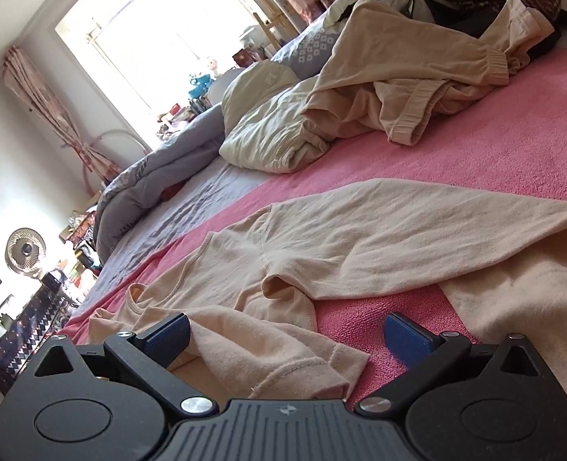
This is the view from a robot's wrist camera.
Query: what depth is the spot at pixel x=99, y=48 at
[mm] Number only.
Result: 2400
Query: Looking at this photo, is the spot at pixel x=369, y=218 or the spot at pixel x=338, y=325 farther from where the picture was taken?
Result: spot at pixel x=369, y=218
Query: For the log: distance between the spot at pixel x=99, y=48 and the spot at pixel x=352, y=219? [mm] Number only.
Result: 3559
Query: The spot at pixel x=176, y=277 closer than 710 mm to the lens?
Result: yes
